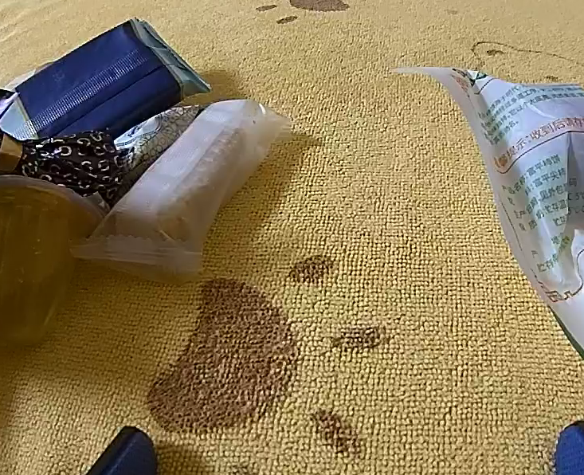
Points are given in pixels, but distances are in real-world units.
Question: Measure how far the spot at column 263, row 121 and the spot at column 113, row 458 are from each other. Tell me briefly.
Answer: My estimate is 0.122 m.

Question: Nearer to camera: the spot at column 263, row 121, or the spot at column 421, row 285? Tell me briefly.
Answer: Looks like the spot at column 421, row 285.

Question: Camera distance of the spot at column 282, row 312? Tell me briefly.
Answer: It's 0.134 m away.

